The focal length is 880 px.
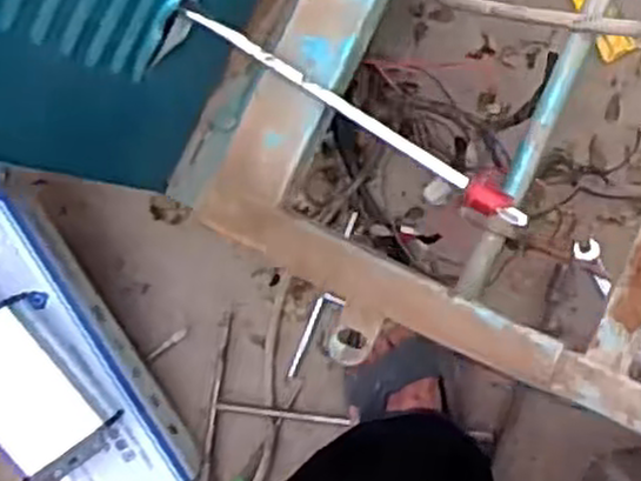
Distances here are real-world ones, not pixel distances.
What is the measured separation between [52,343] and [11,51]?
474mm

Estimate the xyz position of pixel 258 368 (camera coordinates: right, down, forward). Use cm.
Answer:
(-5.7, 13.3, 99.0)

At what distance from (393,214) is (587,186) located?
0.685ft

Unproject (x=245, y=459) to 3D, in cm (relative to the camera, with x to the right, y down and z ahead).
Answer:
(-6.8, 22.6, 98.9)

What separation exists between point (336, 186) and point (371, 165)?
1.73 inches

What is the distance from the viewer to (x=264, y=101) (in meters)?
0.626

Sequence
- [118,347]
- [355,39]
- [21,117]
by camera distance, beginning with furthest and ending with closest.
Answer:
[118,347] > [355,39] > [21,117]

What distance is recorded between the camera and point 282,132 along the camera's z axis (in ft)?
2.040

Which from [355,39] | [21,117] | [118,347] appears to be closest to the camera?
[21,117]

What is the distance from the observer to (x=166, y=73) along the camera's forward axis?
64.9 cm

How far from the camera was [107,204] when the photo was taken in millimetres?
1075

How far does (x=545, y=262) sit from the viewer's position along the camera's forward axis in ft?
2.925

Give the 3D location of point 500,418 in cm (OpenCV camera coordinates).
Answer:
(18.7, 18.5, 91.3)

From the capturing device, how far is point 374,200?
957 millimetres

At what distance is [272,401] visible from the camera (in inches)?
38.73

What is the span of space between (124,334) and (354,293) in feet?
1.523

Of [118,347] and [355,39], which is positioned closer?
[355,39]

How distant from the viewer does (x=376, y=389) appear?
873 mm

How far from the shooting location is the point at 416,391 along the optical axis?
2.827ft

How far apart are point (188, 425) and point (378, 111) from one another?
0.381 m

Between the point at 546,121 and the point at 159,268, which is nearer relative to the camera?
the point at 546,121

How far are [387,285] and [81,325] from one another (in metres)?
0.462
